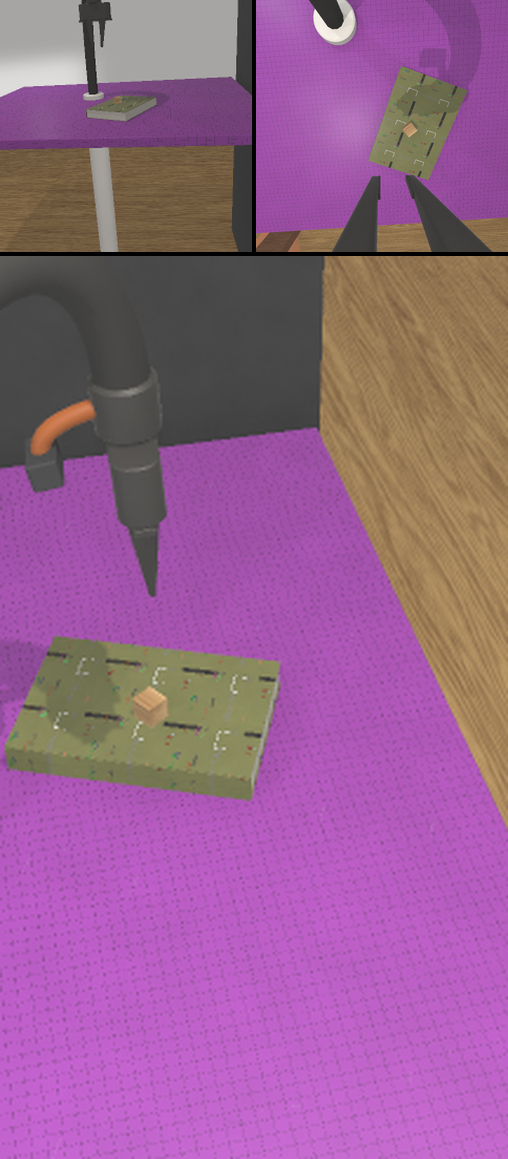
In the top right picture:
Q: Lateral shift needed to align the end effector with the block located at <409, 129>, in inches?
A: Close to 2.0in to the right.
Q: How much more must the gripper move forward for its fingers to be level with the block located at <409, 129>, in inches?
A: 7.0in forward.
